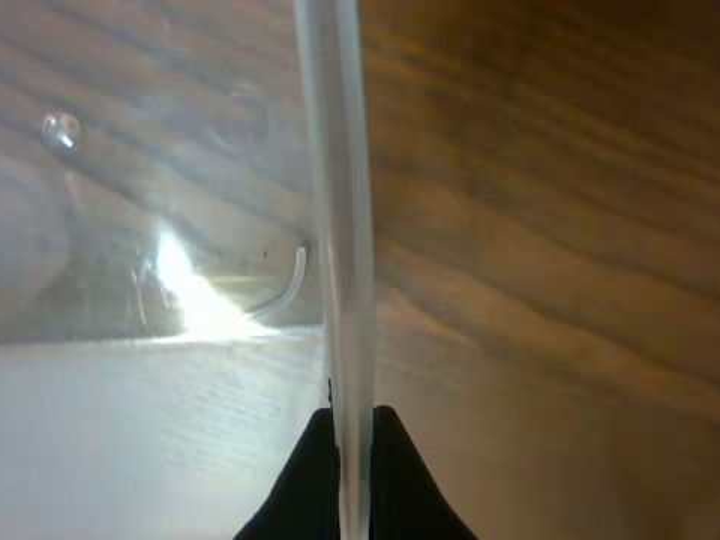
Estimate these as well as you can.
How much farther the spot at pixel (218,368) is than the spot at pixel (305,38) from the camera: 0.043 meters.
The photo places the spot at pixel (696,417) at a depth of 0.193 meters.
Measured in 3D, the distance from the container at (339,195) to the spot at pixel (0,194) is 0.120 meters.
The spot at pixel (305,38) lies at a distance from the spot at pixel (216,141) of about 0.043 meters.
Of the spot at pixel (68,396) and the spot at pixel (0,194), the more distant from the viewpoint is the spot at pixel (68,396).
